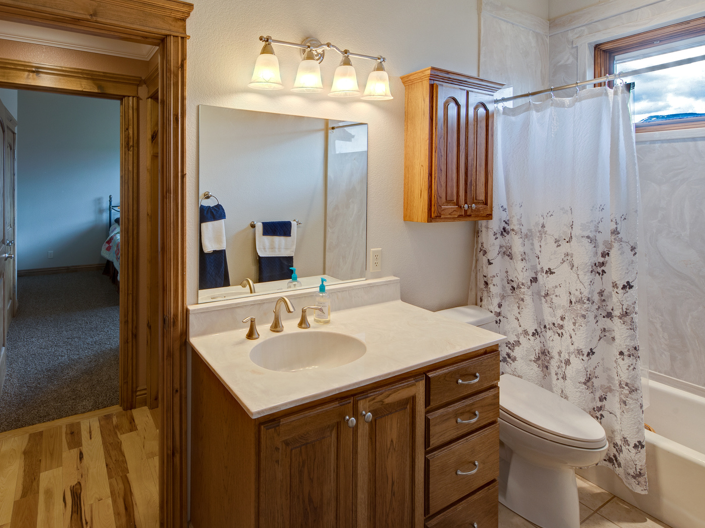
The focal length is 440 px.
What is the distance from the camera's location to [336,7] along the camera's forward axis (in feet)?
6.33

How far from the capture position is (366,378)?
1.35 meters

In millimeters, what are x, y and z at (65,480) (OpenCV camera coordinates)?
(-1390, 1041, 2143)

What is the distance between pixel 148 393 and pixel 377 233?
1820mm

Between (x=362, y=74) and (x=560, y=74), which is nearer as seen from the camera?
(x=362, y=74)

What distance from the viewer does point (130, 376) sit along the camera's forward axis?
2.75 meters

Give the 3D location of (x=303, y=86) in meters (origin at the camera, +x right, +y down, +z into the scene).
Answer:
(-0.20, -0.72, 1.76)

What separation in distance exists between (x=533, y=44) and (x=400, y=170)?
4.48 ft

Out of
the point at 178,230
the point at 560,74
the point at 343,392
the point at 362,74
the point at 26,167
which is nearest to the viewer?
the point at 343,392

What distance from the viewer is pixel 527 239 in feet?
8.00

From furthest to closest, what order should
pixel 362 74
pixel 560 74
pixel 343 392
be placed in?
1. pixel 560 74
2. pixel 362 74
3. pixel 343 392

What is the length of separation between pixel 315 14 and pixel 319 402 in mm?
1586

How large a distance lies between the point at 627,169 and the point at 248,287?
5.73 feet

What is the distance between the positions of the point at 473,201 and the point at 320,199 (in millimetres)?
857

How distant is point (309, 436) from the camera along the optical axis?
4.16 feet

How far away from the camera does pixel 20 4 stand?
126cm

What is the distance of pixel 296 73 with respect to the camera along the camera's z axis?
183 cm

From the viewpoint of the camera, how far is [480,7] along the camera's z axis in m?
2.46

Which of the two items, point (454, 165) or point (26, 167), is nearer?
point (454, 165)

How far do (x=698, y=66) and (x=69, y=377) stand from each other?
14.2 ft

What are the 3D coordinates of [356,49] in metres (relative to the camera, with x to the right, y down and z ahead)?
(0.02, -0.99, 2.01)

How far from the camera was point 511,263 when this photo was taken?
8.24 ft

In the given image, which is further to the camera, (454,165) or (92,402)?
(92,402)
